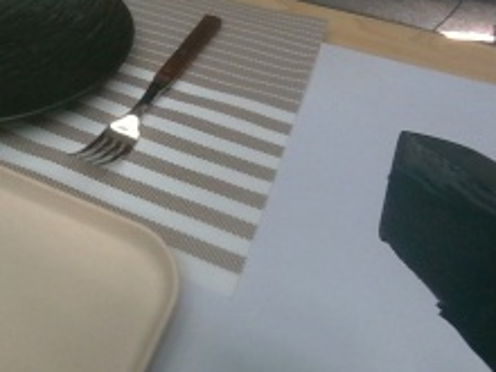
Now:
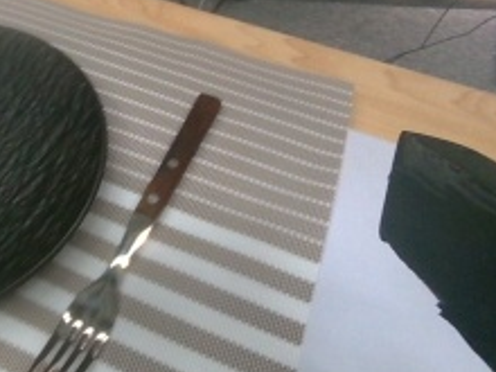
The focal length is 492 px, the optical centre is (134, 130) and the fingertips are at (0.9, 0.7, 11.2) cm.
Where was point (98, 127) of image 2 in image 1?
[128, 24]
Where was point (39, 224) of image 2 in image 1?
[78, 73]
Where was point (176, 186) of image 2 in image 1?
[185, 68]
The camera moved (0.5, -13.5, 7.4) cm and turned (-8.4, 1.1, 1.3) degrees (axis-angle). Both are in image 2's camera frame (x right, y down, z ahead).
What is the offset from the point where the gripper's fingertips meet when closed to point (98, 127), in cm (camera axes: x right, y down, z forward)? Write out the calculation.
In image 1: (128, 24)
Lens distortion: small
With the camera's turn undone = (128, 24) rotated by (8.4, -1.1, -1.3) degrees = (115, -54)
Parallax in y = -54 - 127 = -181 px
Pixels from centre = -54 - 130 = -184 px
Depth = (focal length × move down - pixels from centre × move ahead) / parallax = (492 × (-13.5) - (-184) × 7.4) / (-181) = (-6642 - (-1361.6)) / (-181) = -5280.4 / (-181) = 29.2 cm
Right of the camera = (x - centre x) × depth / focal length = (98 - 134) × 29.2 / 492 = -2.1 cm
Down from the camera = (y - centre y) × depth / focal length = (127 - 130) × 29.2 / 492 = -0.2 cm
Offset = (right, down, depth) - fingertips = (-2.1, -0.2, 29.2) - (0.9, 0.7, 11.2) = (-3.0, -0.9, 18.0) cm
Between the fingers? no
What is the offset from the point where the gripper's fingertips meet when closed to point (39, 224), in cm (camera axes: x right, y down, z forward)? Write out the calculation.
In image 1: (78, 73)
Lens distortion: small
With the camera's turn undone = (78, 73) rotated by (8.4, -1.1, -1.3) degrees = (65, -1)
Parallax in y = -1 - 224 = -225 px
Pixels from centre = -1 - 130 = -131 px
Depth = (focal length × move down - pixels from centre × move ahead) / parallax = (492 × (-13.5) - (-131) × 7.4) / (-225) = (-6642 - (-969.4)) / (-225) = -5672.6 / (-225) = 25.2 cm
Right of the camera = (x - centre x) × depth / focal length = (39 - 134) × 25.2 / 492 = -4.9 cm
Down from the camera = (y - centre y) × depth / focal length = (224 - 130) × 25.2 / 492 = 4.8 cm
Offset = (right, down, depth) - fingertips = (-4.9, 4.8, 25.2) - (0.9, 0.7, 11.2) = (-5.8, 4.1, 14.0) cm
Between the fingers? no
